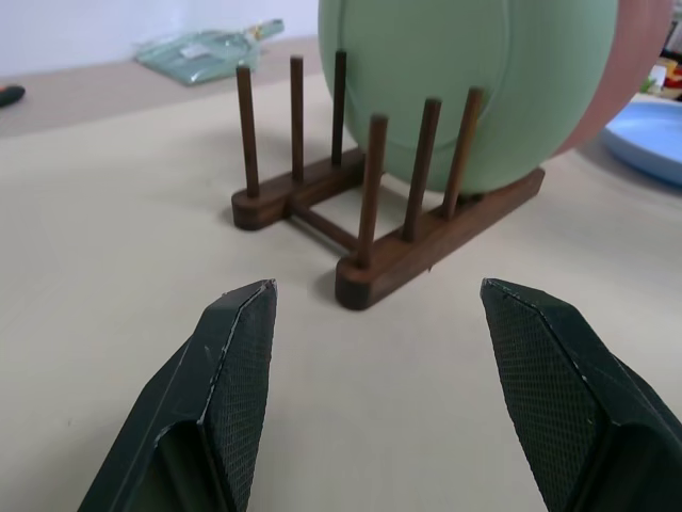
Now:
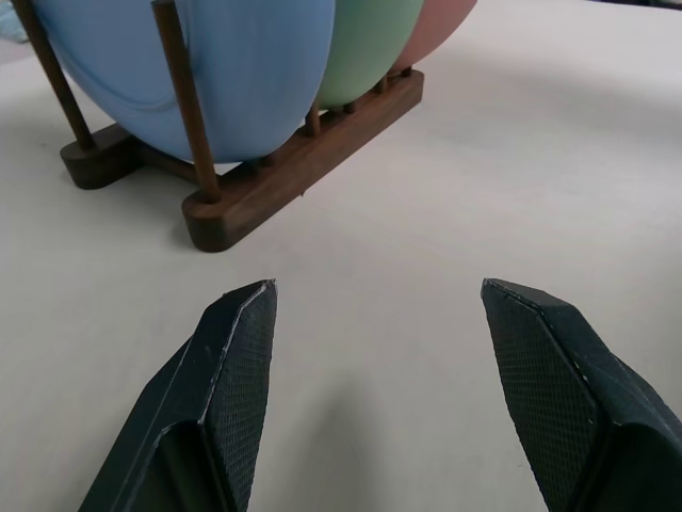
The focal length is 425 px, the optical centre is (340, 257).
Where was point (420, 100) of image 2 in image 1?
[536, 194]
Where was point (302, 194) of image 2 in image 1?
[429, 269]
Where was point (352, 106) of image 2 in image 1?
[483, 195]
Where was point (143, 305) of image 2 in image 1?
[296, 348]
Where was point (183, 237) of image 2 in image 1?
[326, 291]
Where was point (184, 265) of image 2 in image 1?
[329, 317]
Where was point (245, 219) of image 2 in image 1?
[385, 286]
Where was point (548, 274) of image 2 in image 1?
[665, 395]
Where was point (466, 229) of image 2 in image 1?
hidden
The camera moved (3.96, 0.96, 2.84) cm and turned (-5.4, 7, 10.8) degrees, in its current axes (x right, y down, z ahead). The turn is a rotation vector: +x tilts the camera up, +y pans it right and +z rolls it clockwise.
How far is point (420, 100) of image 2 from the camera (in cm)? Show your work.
Match in image 1: (536, 194)
Lens distortion: small
With the camera's turn undone = (536, 194) rotated by (5.4, -7, -10.8) degrees = (462, 126)
Disparity in x = 462 - 420 = 42 px
Pixels from centre = 462 - 340 = 122 px
Depth = (focal length * move right - pixels from centre * move ahead) / disparity = (425 * 3.96 - 122 * 2.84) / 42 = (1683 - 346.48) / 42 = 1336.52 / 42 = 31.8 cm
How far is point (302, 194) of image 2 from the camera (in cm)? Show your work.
Match in image 1: (429, 269)
Lens distortion: small
With the camera's turn undone = (429, 269) rotated by (5.4, -7, -10.8) degrees = (373, 217)
Disparity in x = 373 - 302 = 71 px
Pixels from centre = 373 - 340 = 33 px
Depth = (focal length * move right - pixels from centre * move ahead) / disparity = (425 * 3.96 - 33 * 2.84) / 71 = (1683 - 93.72) / 71 = 1589.28 / 71 = 22.4 cm
